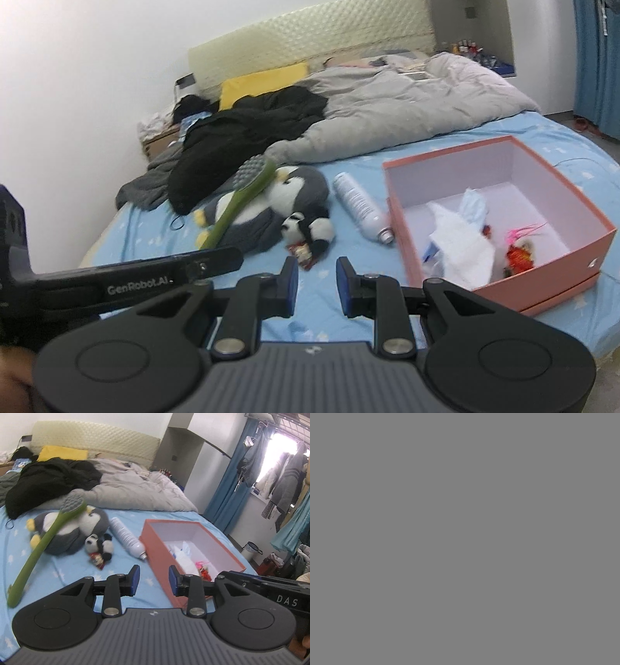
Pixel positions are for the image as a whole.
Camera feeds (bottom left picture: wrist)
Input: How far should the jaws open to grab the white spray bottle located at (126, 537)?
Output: Close to 0.065 metres.
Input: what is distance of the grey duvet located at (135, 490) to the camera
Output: It's about 0.829 metres away.
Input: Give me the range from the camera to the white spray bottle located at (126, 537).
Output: I'd say 0.555 metres.
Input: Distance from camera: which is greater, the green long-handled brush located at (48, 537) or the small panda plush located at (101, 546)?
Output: The small panda plush is the farther one.
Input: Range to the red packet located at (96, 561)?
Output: About 0.444 metres from the camera.
